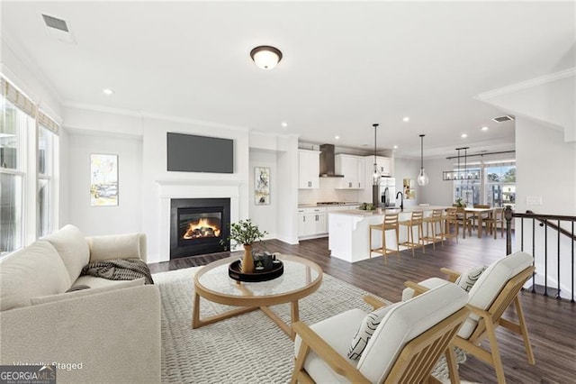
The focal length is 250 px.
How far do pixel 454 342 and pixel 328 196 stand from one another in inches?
249

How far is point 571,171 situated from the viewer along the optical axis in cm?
319

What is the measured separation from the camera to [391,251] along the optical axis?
486 cm

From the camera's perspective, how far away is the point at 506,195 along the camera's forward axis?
27.6 ft

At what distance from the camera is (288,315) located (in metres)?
2.66

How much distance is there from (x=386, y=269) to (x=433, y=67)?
3031mm

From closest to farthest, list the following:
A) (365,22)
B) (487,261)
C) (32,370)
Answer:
(32,370) < (365,22) < (487,261)

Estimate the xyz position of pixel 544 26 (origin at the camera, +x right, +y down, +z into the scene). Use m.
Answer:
(2.16, -1.39, 2.07)

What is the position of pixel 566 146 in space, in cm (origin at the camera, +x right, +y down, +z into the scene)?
(364, -59, 322)

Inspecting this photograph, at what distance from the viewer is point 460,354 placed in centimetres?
200

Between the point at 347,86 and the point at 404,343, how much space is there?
3114 millimetres

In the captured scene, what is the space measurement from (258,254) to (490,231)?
8032 mm

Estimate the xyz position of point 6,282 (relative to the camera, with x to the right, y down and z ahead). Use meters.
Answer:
(-1.52, 0.49, 1.33)

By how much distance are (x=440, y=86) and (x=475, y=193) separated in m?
7.66

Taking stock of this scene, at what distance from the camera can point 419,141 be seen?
6.86m

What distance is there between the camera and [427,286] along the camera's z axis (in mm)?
2100

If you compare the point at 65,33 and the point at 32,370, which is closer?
the point at 32,370

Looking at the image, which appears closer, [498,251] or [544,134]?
[544,134]

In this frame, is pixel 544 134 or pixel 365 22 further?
pixel 544 134

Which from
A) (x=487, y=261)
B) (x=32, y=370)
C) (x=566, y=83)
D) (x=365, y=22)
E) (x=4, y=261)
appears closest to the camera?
(x=32, y=370)

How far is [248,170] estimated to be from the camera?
6.08 metres

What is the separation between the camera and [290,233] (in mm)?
6363

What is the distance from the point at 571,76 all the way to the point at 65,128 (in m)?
7.03
